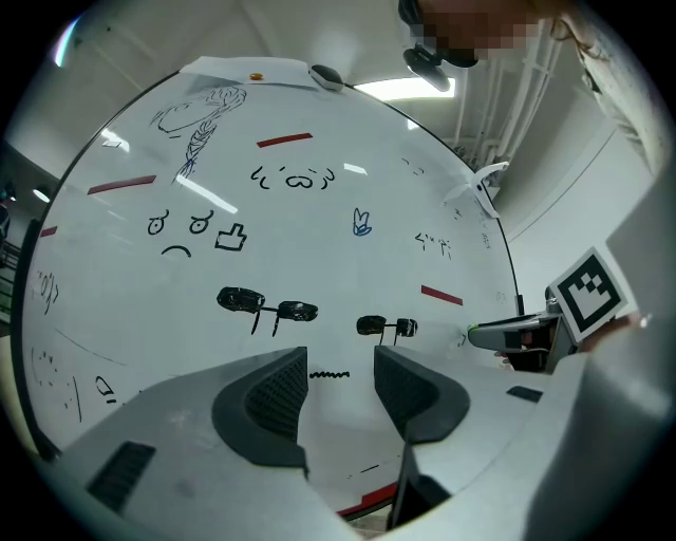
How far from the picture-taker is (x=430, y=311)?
185 mm

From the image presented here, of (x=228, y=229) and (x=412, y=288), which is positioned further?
(x=412, y=288)

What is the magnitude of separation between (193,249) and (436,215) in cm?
33.7

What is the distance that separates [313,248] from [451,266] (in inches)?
8.75

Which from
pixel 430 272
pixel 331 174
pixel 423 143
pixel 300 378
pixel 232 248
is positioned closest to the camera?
pixel 300 378

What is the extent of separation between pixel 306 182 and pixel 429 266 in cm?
19.0

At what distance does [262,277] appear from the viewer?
0.122 metres

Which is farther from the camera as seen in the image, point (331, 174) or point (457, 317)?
point (457, 317)

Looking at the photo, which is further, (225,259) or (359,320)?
(359,320)

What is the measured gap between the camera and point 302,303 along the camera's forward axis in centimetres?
12.9

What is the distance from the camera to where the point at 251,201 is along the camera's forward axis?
133mm

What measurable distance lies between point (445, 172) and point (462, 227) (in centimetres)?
18.0

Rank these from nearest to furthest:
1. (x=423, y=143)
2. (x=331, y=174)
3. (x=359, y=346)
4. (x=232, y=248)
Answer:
(x=232, y=248) → (x=359, y=346) → (x=331, y=174) → (x=423, y=143)

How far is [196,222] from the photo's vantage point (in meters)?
0.109

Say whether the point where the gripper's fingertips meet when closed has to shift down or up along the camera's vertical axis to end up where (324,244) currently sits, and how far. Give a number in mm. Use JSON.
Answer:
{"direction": "up", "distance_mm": 78}

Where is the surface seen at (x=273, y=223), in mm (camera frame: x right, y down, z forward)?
(-61, -43, 136)

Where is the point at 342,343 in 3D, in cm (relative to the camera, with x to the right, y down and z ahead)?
(0.2, 6.5, 13.3)

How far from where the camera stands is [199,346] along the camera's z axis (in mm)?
89

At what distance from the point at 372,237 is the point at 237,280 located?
141 mm

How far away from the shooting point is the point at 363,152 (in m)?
0.218

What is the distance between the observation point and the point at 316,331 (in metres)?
0.128

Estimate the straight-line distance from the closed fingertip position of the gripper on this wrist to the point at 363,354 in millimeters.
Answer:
40

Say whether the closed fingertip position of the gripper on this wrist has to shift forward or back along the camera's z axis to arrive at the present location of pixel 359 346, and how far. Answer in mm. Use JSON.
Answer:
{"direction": "forward", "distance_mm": 28}

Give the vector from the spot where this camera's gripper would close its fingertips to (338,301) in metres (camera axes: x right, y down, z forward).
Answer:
(-0.010, -0.025, 0.032)

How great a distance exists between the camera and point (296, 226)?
14.4 cm

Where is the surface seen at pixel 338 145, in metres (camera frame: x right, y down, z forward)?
(-0.003, -0.185, 0.201)

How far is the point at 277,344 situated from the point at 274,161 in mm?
189
